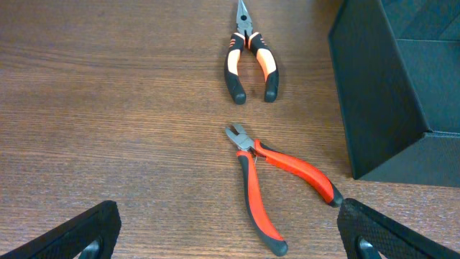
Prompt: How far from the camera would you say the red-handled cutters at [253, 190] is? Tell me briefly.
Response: Close to 0.181 meters.

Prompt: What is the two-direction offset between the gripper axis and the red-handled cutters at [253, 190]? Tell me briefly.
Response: Move 0.018 meters right and 0.049 meters down.

